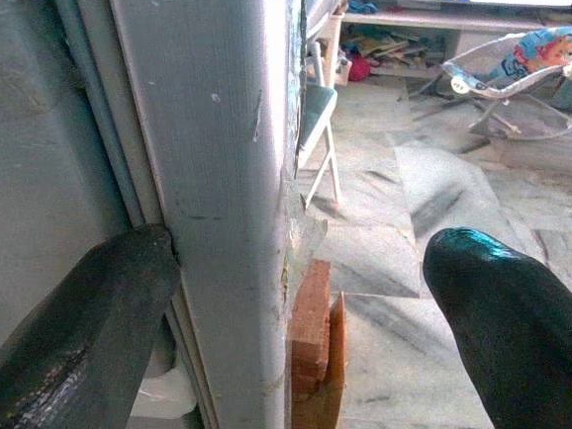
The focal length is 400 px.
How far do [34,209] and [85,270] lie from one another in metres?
0.027

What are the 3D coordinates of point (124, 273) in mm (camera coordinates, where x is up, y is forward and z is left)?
(-11, 74, 30)

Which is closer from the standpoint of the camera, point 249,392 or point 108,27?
point 108,27

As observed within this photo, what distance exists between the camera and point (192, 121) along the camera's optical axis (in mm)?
76

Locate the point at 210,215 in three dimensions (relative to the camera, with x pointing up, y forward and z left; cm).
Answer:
(0.0, 9.1, 1.7)

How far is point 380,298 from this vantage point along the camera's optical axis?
1.017 meters

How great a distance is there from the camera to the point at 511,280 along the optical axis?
73mm

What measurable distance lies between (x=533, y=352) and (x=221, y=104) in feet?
0.224

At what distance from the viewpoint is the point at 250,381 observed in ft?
0.471

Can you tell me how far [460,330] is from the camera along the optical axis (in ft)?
0.294

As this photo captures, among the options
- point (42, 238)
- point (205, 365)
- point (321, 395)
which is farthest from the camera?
point (321, 395)

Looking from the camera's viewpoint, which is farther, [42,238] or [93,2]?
[42,238]

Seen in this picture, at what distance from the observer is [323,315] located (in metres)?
0.775

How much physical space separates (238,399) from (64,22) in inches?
5.35

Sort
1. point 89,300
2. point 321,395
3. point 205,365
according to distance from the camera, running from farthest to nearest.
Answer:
1. point 321,395
2. point 205,365
3. point 89,300

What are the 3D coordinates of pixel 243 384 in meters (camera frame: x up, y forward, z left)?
(-0.062, 0.145, 0.015)

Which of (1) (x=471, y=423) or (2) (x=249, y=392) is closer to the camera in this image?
(2) (x=249, y=392)

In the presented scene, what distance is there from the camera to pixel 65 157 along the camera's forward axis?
0.081m

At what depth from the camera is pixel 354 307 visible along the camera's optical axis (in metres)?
0.991

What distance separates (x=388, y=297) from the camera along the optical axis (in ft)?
3.347

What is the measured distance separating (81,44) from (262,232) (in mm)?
52

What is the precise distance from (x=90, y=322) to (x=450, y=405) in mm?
935
